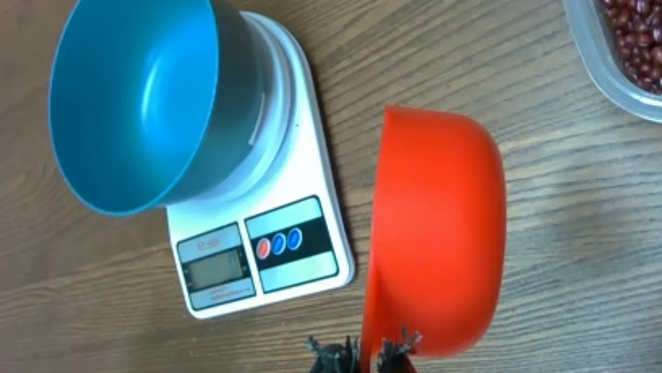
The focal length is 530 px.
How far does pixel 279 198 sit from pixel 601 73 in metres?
0.22

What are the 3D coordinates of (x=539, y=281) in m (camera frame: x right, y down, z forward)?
(0.118, 0.054, 0.289)

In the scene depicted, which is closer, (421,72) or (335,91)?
(421,72)

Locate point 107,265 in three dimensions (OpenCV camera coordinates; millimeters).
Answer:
(-206, 73, 509)

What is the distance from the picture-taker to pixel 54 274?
1.824ft

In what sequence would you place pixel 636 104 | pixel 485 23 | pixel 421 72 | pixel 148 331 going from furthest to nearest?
1. pixel 148 331
2. pixel 421 72
3. pixel 485 23
4. pixel 636 104

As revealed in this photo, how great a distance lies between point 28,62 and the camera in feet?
2.01

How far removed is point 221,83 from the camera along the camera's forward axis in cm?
29.6

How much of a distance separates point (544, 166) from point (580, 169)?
20 mm

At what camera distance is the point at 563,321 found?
0.28 m

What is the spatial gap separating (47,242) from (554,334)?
1.644 ft

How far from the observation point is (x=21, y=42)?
0.62 metres

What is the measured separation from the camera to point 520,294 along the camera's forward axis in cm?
29.5

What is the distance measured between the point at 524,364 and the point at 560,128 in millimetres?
135

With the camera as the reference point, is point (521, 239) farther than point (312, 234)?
No

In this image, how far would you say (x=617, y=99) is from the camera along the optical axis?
0.21 m

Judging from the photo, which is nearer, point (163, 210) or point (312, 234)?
point (312, 234)

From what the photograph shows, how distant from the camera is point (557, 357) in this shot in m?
0.28

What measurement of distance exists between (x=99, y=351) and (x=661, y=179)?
48.3cm

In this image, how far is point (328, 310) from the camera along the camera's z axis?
0.37 metres

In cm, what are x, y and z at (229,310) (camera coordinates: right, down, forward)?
(-7.4, 9.2, 40.0)

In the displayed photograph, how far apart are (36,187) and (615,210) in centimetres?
56.2

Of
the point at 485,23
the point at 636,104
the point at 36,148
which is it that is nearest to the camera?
the point at 636,104
